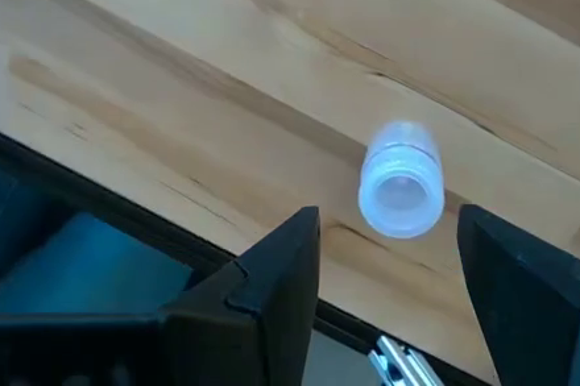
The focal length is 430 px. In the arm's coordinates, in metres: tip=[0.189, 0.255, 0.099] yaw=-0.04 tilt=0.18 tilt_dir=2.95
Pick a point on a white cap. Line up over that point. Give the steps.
White cap: at (401, 189)
Spot straight below the gripper: (410, 142)
Error right in the picture ≈ -0.002 m
Error up in the picture ≈ -0.015 m
Picture right, in the arm's axes = (cos(yaw), sin(yaw)) = (cos(-0.04), sin(-0.04)) = (0.999, -0.040)
Picture up, in the arm's axes = (-sin(yaw), cos(yaw)) = (0.040, 0.999)
Move = error right × picture right + error up × picture up = -0.002 × (0.999, -0.040) + (-0.015) × (0.040, 0.999) = (-0.003, -0.015) m
New position = tip + move = (0.189, 0.255) + (-0.003, -0.015) = (0.186, 0.240) m
Distance to move = √((-0.003)² + (-0.015)²) = 0.015 m
Lined up already (within 0.02 m)? 0.015 < 0.02, so yes
